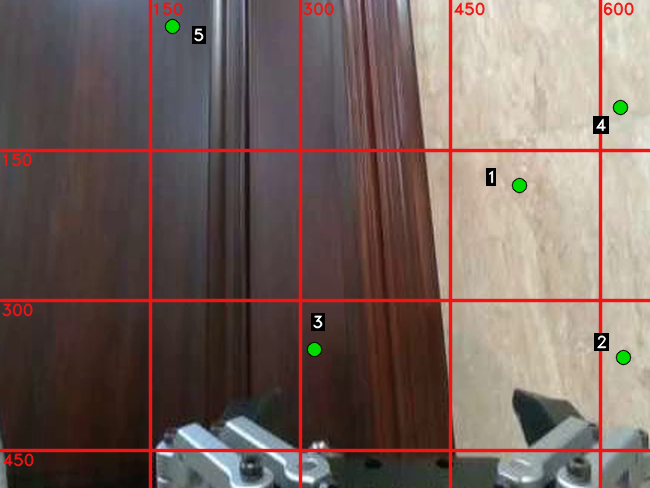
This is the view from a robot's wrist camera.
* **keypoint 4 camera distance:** 38 centimetres
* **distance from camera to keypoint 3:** 47 centimetres
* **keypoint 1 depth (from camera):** 38 centimetres
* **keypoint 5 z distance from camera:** 60 centimetres
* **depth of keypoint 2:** 34 centimetres
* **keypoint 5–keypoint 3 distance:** 34 centimetres
